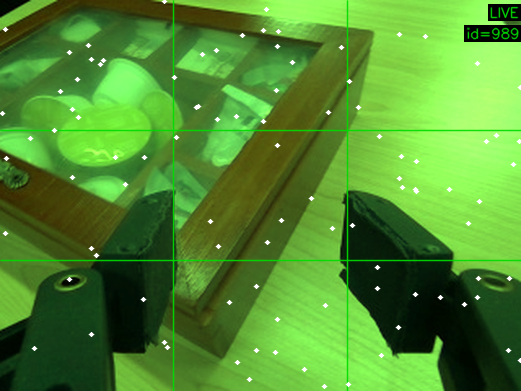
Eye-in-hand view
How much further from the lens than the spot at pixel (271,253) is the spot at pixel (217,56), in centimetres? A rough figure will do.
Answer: 6 cm.
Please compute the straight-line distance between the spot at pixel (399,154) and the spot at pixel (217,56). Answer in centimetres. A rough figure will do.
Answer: 14 cm.
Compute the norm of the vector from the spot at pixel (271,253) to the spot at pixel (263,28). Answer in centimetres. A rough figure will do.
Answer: 16 cm.
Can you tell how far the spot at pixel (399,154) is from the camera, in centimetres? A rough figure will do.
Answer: 24 cm.
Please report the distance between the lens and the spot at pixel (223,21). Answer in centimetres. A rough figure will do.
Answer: 26 cm.
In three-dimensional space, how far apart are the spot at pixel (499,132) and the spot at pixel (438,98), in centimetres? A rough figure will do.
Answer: 5 cm.
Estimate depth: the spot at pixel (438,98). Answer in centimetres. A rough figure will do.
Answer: 28 cm.
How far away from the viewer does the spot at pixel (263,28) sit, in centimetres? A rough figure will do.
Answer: 25 cm.
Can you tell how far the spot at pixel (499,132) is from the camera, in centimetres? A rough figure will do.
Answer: 25 cm.
